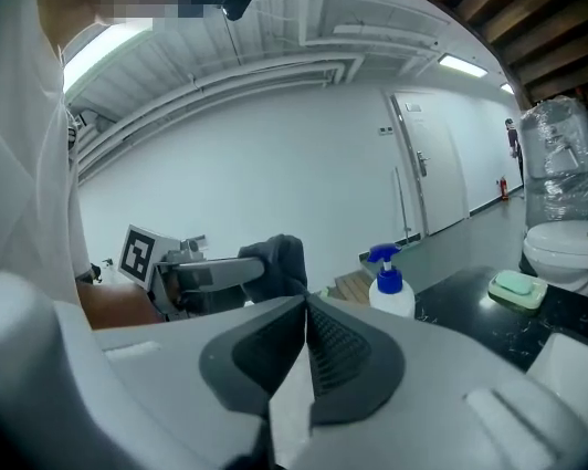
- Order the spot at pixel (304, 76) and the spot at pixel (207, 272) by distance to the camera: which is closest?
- The spot at pixel (207, 272).
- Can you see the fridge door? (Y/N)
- N.
